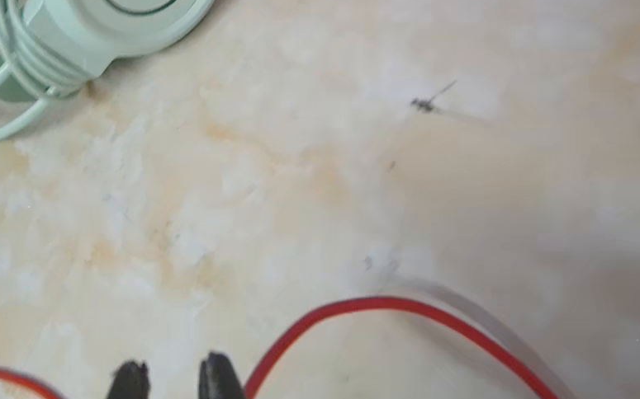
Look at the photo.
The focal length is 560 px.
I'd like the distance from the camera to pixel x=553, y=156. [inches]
Around 8.0 in.
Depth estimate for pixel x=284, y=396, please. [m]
The camera is 0.198 m from pixel x=284, y=396.
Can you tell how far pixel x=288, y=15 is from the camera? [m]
Close to 0.259 m.
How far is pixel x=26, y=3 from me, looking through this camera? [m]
I'd estimate 0.223 m.
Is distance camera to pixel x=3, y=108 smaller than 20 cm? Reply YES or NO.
NO
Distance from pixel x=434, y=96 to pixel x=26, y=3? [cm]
I get 17.9 cm.
